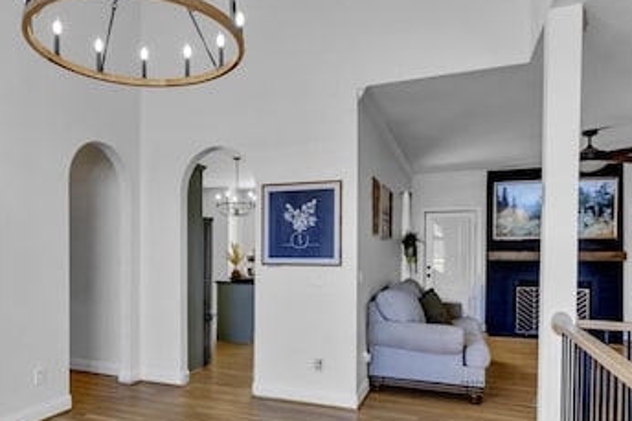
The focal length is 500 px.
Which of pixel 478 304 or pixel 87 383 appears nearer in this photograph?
pixel 87 383

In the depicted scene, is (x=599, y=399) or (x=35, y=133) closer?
(x=599, y=399)

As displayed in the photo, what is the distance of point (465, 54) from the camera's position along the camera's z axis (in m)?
3.88

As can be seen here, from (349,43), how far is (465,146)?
8.95 ft

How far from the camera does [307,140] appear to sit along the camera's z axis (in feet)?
13.9

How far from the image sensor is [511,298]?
25.6ft

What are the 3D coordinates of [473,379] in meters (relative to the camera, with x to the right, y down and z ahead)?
(1.25, 1.40, 4.23)

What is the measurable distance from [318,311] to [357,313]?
314 mm

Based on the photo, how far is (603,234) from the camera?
764 centimetres

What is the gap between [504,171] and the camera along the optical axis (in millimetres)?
8030

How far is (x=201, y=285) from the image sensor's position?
5.15 m

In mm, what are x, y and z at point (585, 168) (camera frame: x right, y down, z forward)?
(2454, -363, 5131)

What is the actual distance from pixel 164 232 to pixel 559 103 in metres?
3.22

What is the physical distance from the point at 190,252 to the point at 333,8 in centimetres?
250

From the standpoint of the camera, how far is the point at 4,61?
325 centimetres

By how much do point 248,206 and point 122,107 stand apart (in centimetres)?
420

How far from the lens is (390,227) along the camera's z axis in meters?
5.98

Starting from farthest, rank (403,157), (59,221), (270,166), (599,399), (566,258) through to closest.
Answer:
(403,157) → (270,166) → (59,221) → (566,258) → (599,399)

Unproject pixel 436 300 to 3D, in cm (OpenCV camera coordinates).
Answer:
(126, 99, 560)

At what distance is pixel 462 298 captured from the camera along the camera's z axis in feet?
26.6

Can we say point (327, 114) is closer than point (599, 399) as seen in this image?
No

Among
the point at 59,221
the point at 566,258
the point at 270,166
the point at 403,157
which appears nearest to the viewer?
the point at 566,258

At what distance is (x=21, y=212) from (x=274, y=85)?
2.25 metres
